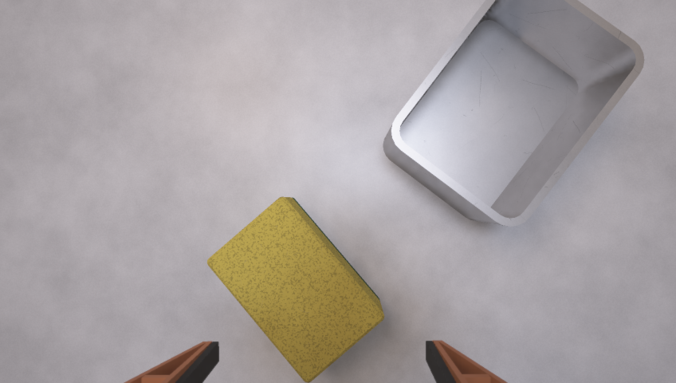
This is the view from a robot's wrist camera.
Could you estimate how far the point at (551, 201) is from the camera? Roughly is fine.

Approximately 254 mm.

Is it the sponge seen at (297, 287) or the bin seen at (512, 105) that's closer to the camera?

The sponge.

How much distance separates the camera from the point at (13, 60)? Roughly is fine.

Approximately 270 mm.

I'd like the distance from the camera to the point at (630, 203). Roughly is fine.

Approximately 252 mm.

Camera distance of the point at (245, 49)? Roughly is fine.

Approximately 264 mm.

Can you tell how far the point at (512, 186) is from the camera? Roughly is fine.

Approximately 241 mm.

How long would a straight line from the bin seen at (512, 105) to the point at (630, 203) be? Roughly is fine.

Approximately 107 mm.

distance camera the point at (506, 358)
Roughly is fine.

Approximately 252 mm.

